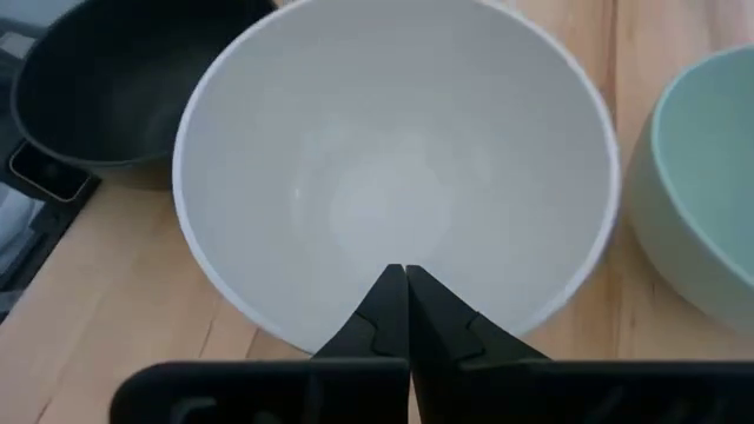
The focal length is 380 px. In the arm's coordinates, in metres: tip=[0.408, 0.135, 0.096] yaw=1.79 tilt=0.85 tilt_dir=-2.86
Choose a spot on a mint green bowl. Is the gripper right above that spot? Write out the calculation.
Mint green bowl: at (689, 187)
Spot straight below the gripper: (407, 342)
Offset right in the picture: about 0.155 m
Offset up in the picture: about 0.076 m
Picture right, in the arm's axes = (cos(yaw), sin(yaw)) = (cos(1.79), sin(1.79)) = (-0.217, 0.976)
Picture up, in the arm's axes = (-sin(yaw), cos(yaw)) = (-0.976, -0.217)
Move = offset right * picture right + offset up * picture up = 0.155 * (-0.217, 0.976) + 0.076 * (-0.976, -0.217) = (-0.108, 0.135) m
New position = tip + move = (0.408, 0.135) + (-0.108, 0.135) = (0.300, 0.270) m
Distance to move = sqrt((-0.108)^2 + 0.135^2) = 0.173 m
Lined up (within 0.02 m)? 0.173 >= 0.02, so no
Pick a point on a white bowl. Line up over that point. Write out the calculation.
White bowl: at (396, 139)
Spot straight below the gripper: (407, 342)
Offset right in the picture: about -0.003 m
Offset up in the picture: about 0.087 m
Picture right, in the arm's axes = (cos(yaw), sin(yaw)) = (cos(1.79), sin(1.79)) = (-0.217, 0.976)
Picture up, in the arm's axes = (-sin(yaw), cos(yaw)) = (-0.976, -0.217)
Move = offset right * picture right + offset up * picture up = -0.003 * (-0.217, 0.976) + 0.087 * (-0.976, -0.217) = (-0.084, -0.022) m
New position = tip + move = (0.408, 0.135) + (-0.084, -0.022) = (0.324, 0.113) m
Distance to move = sqrt((-0.084)^2 + (-0.022)^2) = 0.087 m
Lined up before moving (within 0.02 m)? 0.087 >= 0.02, so no
